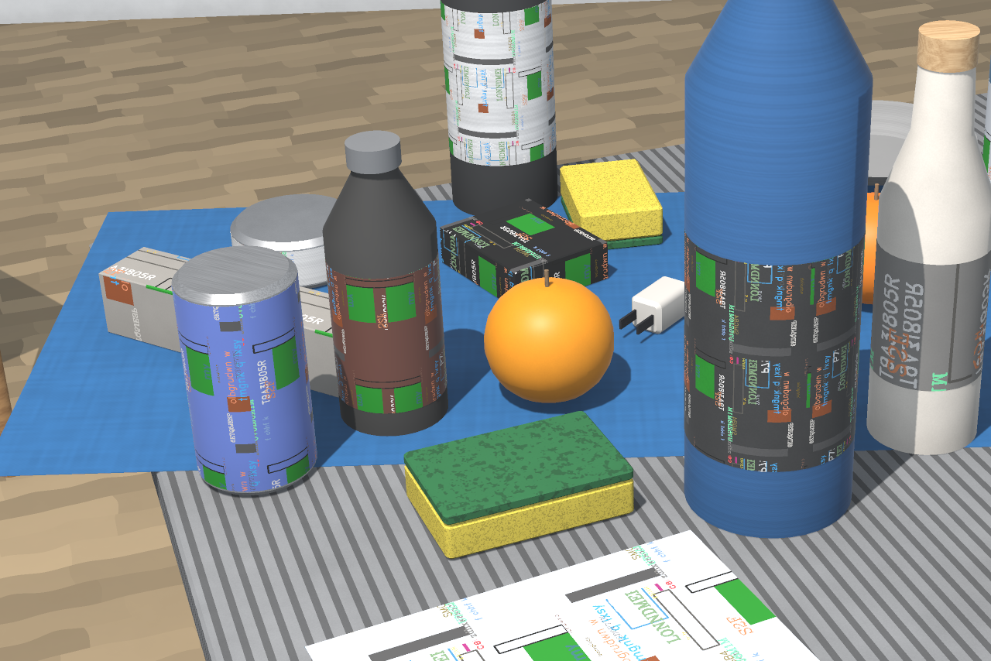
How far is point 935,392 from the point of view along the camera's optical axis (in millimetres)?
1000

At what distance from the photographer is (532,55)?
4.158 feet

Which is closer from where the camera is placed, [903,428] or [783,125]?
[783,125]

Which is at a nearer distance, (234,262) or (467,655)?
(467,655)

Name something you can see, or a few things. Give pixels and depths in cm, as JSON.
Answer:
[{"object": "sponge", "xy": [612, 203], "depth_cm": 126.2}, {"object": "can", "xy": [245, 368], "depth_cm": 97.3}]

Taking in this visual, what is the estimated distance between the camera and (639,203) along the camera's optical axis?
4.129 feet

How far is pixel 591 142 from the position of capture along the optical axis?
3.01 metres

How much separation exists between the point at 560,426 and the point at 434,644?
0.18 meters

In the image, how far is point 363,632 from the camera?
34.77 inches

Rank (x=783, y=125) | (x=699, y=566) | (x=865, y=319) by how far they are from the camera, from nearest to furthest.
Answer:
(x=783, y=125) → (x=699, y=566) → (x=865, y=319)

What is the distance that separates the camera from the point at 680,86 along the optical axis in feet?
10.53

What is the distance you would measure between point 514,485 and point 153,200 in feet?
6.61

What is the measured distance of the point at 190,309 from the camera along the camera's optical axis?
0.96 metres

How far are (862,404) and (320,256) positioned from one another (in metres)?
0.37

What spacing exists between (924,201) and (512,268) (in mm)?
310

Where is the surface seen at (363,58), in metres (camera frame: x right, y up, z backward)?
(-0.240, 0.495, -3.409)

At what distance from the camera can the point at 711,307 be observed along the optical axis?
91.1 cm

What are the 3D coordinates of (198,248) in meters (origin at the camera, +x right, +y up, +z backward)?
(-0.205, 0.056, -1.295)
